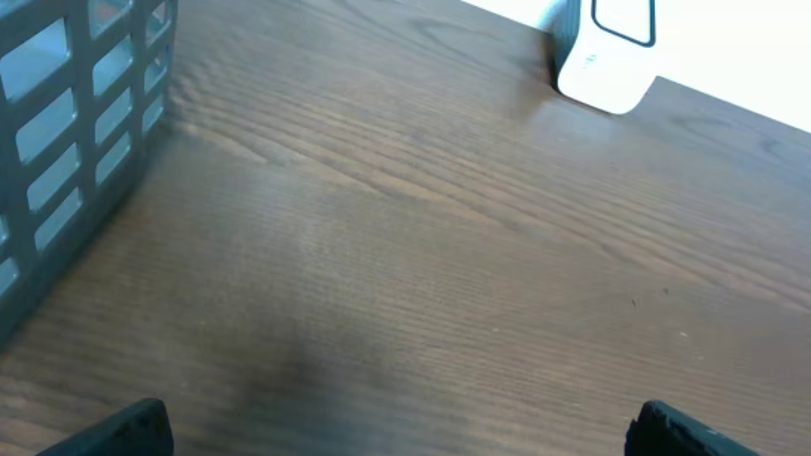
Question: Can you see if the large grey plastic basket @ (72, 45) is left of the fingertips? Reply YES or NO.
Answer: YES

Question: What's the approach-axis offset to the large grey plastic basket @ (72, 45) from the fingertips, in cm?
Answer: Approximately 8.2 cm.

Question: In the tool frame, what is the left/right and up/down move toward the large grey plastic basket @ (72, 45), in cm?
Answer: 9.5 cm to the left, then 6.6 cm up.

